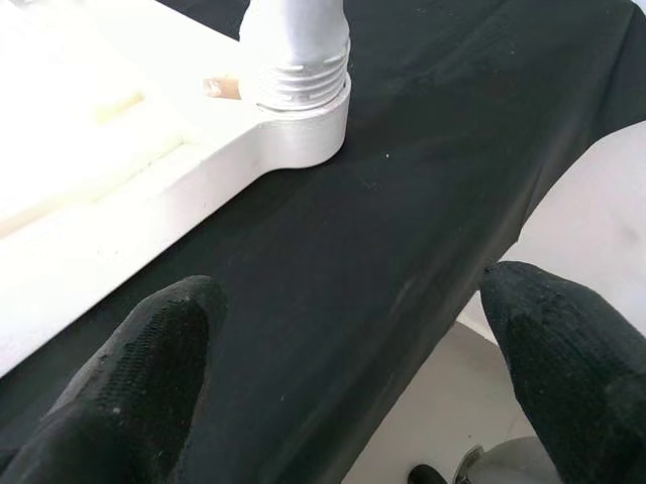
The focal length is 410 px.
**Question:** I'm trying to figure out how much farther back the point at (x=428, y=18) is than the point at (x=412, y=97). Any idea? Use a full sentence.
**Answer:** The distance from the camera to the point at (x=428, y=18) exceeds that to the point at (x=412, y=97) by 6.5 centimetres.

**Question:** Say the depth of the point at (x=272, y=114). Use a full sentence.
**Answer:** Measured from the camera, the point at (x=272, y=114) is 23.5 centimetres away.

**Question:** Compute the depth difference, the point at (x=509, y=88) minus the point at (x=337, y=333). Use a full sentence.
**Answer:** Depth-wise, the point at (x=509, y=88) exceeds the point at (x=337, y=333) by 11.8 centimetres.

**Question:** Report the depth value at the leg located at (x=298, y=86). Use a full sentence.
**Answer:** The distance between the lens and the leg located at (x=298, y=86) is 22.1 centimetres.

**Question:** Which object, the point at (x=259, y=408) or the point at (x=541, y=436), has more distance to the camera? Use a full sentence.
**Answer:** Of the point at (x=259, y=408) and the point at (x=541, y=436), the camera is farther from the point at (x=259, y=408).

